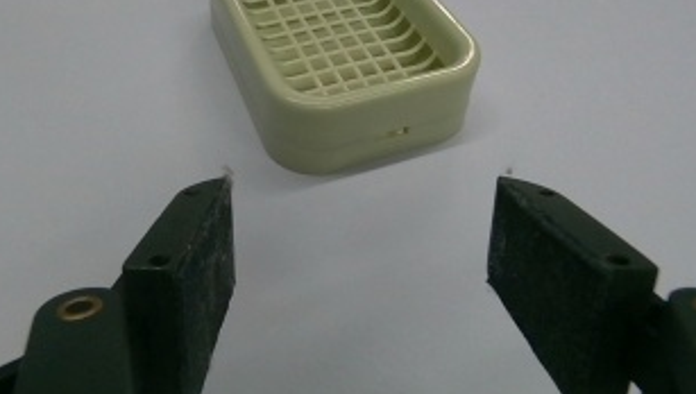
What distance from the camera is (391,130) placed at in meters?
0.182

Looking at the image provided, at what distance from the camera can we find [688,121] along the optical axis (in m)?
0.221

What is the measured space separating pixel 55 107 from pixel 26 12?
7.7 cm

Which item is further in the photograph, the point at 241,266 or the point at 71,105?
the point at 71,105

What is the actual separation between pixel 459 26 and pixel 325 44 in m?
0.055

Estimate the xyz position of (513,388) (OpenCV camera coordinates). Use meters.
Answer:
(0.046, 0.054, 0.143)

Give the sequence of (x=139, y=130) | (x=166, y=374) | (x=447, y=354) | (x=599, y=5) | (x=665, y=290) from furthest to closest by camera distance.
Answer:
1. (x=599, y=5)
2. (x=139, y=130)
3. (x=665, y=290)
4. (x=447, y=354)
5. (x=166, y=374)

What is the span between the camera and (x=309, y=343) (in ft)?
0.476

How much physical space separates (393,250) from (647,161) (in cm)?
11.4

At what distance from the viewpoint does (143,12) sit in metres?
0.237

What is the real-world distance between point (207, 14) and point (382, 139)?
12.2 cm

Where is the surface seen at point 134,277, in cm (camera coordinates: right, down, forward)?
(-3.1, 1.2, 6.8)

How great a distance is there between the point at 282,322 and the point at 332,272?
2.3 centimetres

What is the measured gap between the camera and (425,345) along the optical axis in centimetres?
14.9

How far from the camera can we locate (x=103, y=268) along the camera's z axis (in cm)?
15.3

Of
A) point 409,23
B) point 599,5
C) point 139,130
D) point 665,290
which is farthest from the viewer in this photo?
point 599,5

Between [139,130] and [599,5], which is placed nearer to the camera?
[139,130]

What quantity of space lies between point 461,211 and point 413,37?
80 mm

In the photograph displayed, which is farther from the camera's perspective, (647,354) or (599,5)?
(599,5)

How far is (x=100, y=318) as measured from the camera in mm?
63

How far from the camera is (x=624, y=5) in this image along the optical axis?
27.4 centimetres

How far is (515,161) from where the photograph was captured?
0.197m

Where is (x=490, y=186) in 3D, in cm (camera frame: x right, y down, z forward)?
(5.3, -0.4, 18.8)
